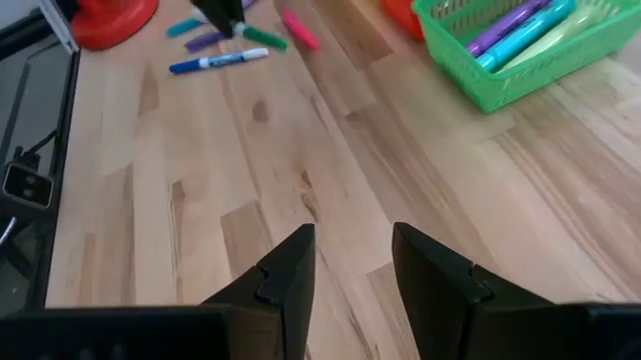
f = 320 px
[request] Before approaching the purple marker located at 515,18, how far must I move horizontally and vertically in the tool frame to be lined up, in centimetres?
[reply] Right 15.7 cm; up 9.0 cm.
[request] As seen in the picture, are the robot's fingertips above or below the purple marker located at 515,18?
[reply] Below.
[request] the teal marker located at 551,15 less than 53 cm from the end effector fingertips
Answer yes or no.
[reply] Yes.
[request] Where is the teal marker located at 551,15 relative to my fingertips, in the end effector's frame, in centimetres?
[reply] Right 18.2 cm; up 9.1 cm; forward 21.1 cm.
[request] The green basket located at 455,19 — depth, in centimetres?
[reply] 29.2 cm.
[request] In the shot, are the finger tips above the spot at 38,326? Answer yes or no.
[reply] Yes.
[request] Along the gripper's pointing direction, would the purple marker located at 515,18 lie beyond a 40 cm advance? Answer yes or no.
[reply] No.
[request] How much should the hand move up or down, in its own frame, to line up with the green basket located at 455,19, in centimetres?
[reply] Up 8.9 cm.
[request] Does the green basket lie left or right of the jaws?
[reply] Right.
